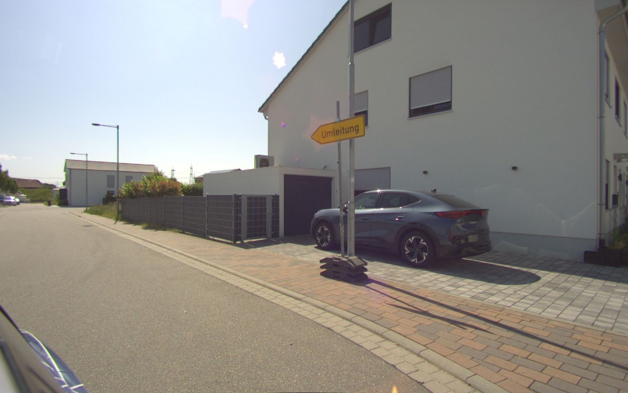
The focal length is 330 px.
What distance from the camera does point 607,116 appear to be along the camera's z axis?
706 cm

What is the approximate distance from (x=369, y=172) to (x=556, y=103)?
5745mm

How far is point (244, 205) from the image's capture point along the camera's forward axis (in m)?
10.1

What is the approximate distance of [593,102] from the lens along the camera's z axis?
739 cm

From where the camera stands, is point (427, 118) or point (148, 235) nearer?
point (427, 118)

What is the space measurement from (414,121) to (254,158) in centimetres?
750

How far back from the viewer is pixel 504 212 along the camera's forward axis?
8684mm

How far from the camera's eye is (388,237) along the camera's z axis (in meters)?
7.07

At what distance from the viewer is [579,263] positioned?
23.7 feet

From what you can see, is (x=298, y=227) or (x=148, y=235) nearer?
(x=298, y=227)

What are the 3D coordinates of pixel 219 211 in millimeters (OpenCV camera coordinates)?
(-2929, 513, 10673)

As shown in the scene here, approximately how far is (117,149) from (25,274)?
61.6 feet

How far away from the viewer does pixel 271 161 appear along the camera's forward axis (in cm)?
1547

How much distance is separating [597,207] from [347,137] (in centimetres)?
619

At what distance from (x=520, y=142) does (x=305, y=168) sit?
21.5 feet

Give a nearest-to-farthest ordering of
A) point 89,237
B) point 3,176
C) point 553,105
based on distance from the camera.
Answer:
1. point 553,105
2. point 89,237
3. point 3,176

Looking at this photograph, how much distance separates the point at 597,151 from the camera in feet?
24.0

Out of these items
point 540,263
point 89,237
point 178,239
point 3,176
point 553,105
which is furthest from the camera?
point 3,176

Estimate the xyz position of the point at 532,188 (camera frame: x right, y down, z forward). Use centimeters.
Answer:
(563, -16, 822)

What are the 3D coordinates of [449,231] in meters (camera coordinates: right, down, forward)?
(2.63, 0.65, 6.11)

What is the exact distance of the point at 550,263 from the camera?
7.17 meters

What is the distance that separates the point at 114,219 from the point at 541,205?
23.9m

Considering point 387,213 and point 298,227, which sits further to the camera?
point 298,227
